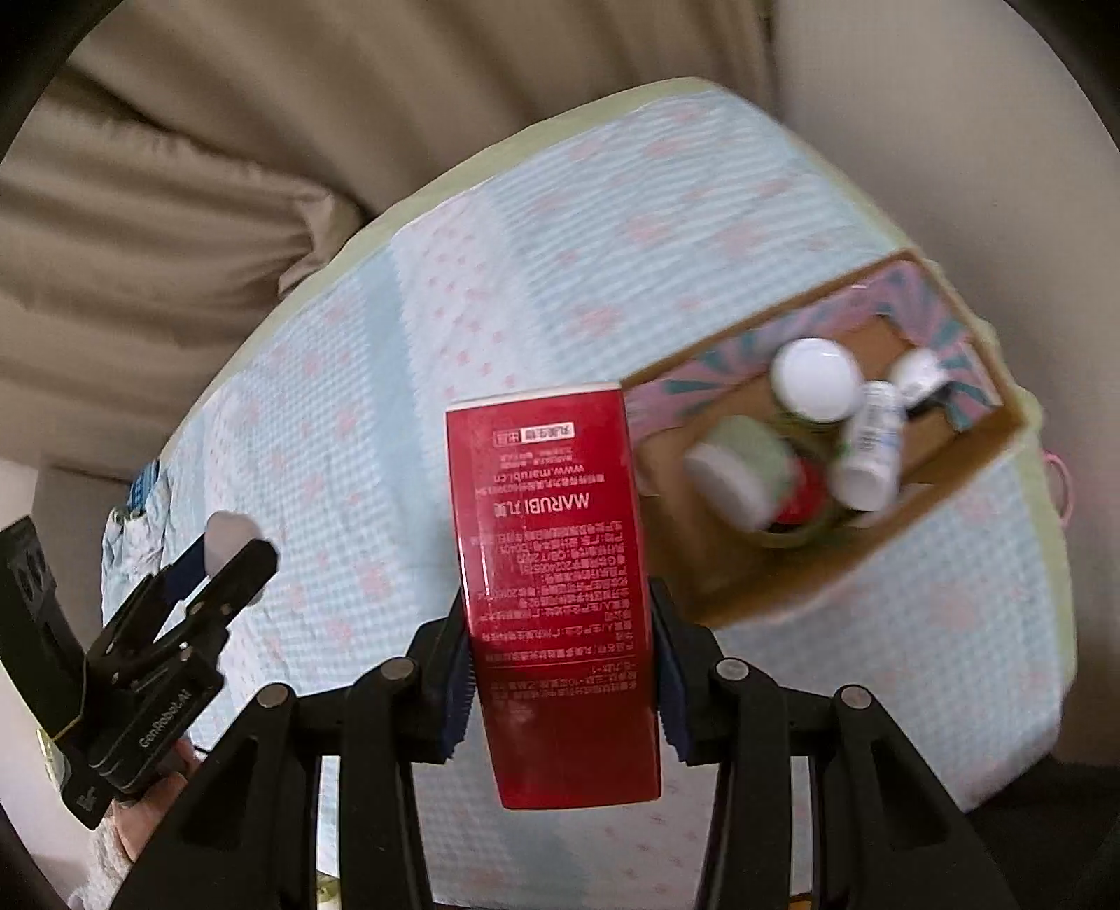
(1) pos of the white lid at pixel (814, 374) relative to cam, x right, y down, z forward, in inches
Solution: (7.6, -3.1, 10.9)
